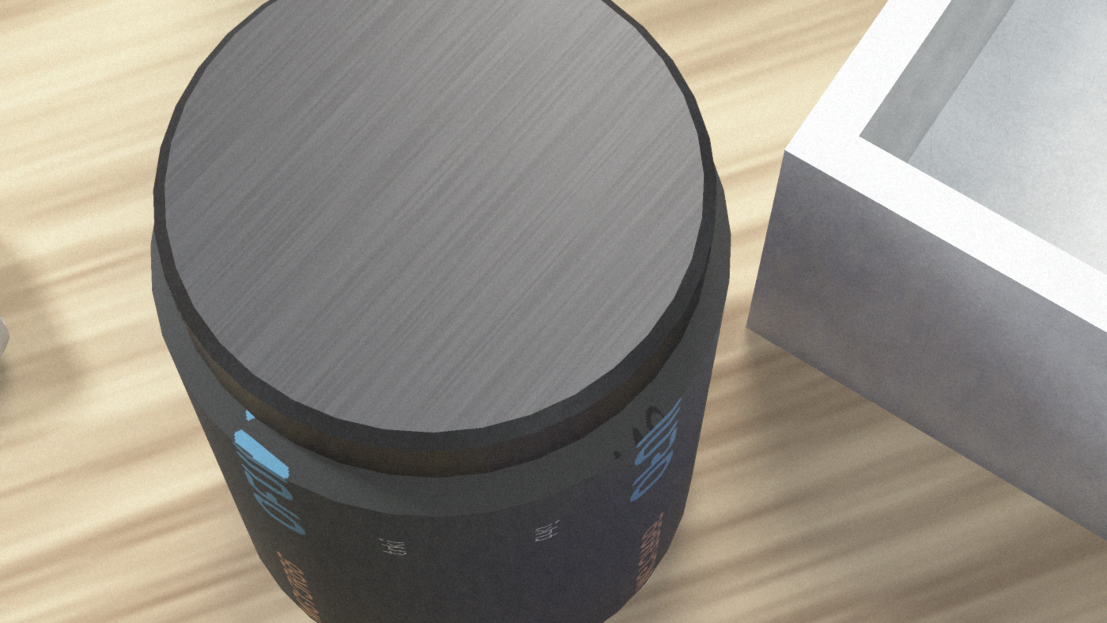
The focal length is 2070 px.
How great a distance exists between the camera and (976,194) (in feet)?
1.391

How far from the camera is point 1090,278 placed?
1.105 feet

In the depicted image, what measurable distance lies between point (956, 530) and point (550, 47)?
14.5 centimetres

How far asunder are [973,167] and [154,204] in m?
0.194

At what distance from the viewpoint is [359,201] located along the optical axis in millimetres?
296

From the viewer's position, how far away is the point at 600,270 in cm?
29.2

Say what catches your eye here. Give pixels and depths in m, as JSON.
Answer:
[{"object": "jar", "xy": [445, 300], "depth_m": 0.290}]

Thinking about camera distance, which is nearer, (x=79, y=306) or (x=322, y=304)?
(x=322, y=304)

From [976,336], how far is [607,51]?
0.312ft

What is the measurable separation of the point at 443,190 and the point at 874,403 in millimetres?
141

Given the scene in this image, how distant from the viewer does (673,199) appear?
297 millimetres

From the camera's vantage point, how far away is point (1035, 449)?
1.256 ft

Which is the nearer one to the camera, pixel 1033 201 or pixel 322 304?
pixel 322 304

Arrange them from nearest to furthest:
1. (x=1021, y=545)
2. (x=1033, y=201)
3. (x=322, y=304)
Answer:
(x=322, y=304)
(x=1021, y=545)
(x=1033, y=201)

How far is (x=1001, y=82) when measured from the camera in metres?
0.434

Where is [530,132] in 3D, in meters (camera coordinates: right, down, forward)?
(-0.003, -0.026, 0.301)

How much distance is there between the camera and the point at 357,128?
30.1cm

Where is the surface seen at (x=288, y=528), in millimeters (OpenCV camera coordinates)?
(-42, 34, 328)
